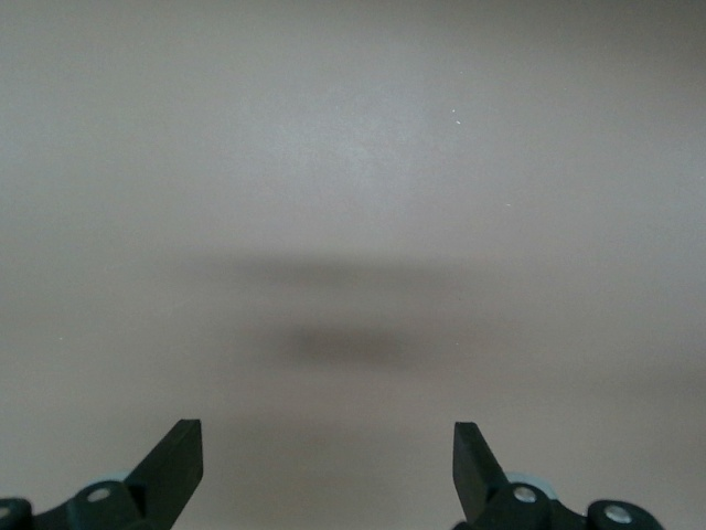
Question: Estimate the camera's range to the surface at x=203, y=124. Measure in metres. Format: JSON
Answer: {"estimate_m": 0.44}

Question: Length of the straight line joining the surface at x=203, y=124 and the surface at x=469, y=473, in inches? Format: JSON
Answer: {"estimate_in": 17}

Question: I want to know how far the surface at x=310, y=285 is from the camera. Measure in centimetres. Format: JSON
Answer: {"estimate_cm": 46}

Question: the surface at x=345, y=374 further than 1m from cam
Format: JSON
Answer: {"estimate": false}

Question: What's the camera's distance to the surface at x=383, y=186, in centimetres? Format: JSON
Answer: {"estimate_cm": 45}

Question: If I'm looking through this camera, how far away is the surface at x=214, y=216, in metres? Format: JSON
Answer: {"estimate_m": 0.45}

